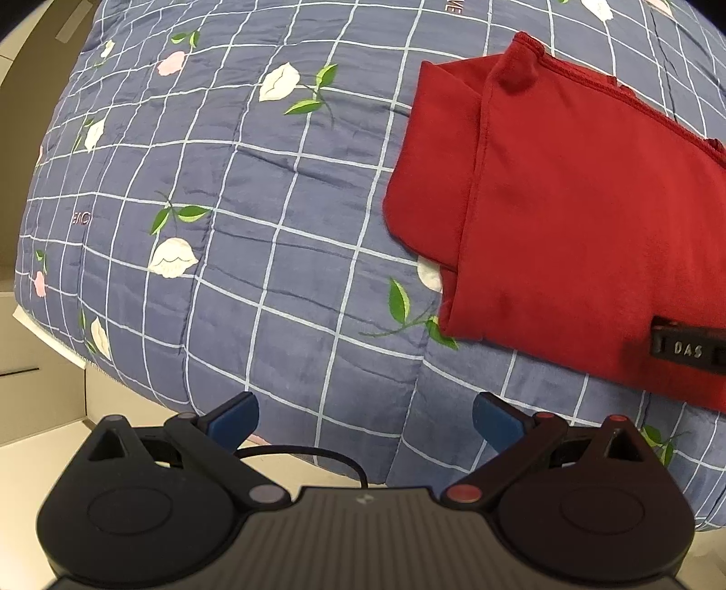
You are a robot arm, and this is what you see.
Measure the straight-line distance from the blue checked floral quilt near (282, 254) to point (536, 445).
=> 0.239 m
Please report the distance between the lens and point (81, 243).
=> 0.313 m
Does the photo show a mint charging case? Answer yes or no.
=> No
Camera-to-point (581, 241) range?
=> 0.214 m
